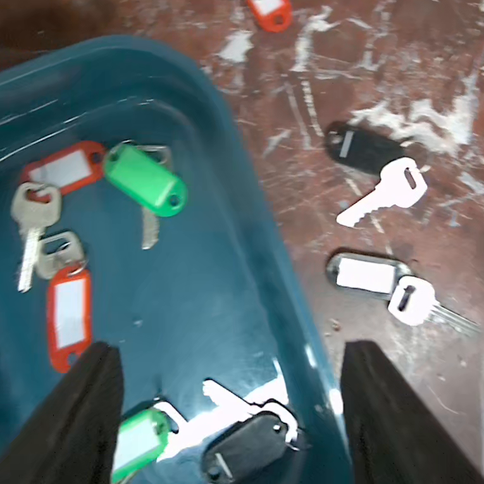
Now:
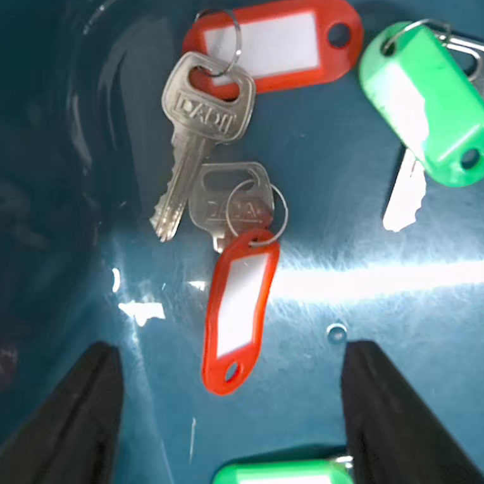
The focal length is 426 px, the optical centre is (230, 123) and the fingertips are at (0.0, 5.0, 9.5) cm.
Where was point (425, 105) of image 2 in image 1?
[141, 179]
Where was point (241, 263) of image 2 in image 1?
[65, 286]
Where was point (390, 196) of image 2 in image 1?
[142, 231]
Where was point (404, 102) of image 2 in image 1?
[129, 180]
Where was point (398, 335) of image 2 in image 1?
[168, 308]
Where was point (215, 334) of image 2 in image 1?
[55, 334]
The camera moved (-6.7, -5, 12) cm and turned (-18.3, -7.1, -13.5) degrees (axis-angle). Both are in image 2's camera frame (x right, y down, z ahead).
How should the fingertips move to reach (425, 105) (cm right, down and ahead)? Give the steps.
Same point in image 1: (141, 179)
Lens distortion: small
Without the rotation = (141, 179) rotated by (18.3, 7.1, 13.5) degrees = (200, 27)
Shift in x = 200 − 425 = -225 px
Pixels from centre = 200 − 230 = -30 px
Depth = (focal length × move right − pixels from centre × move ahead) ÷ shift = (426 × (-6.7) − (-30) × 12) ÷ (-225) = (-2854.2 − (-360)) ÷ (-225) = -2494.2 ÷ (-225) = 11.1 cm
Right of the camera = (x − centre x) × depth ÷ focal length = (425 − 230) × 11.1 ÷ 426 = 5.1 cm
Down from the camera = (y − centre y) × depth ÷ focal length = (105 − 123) × 11.1 ÷ 426 = -0.5 cm
Offset = (right, down, depth) − fingertips = (5.1, -0.5, 11.1) − (0.0, 5.0, 9.5) = (5.1, -5.5, 1.6) cm
Between the fingers? no
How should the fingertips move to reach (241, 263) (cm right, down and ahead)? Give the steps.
Same point in image 1: (65, 286)
Lens distortion: small
Without the rotation = (65, 286) rotated by (18.3, 7.1, 13.5) degrees = (115, 108)
Shift in y = 108 − 263 = -155 px
Pixels from centre = 108 − 123 = -15 px
Depth = (focal length × move down − pixels from centre × move ahead) ÷ shift = (426 × (-5) − (-15) × 12) ÷ (-155) = (-2130 − (-180)) ÷ (-155) = -1950 ÷ (-155) = 12.6 cm
Right of the camera ≈ 0.3 cm
Down from the camera ≈ 3.9 cm
Offset = (right, down, depth) − fingertips = (0.3, 3.9, 12.6) − (0.0, 5.0, 9.5) = (0.3, -1.1, 3.1) cm
Between the fingers? no
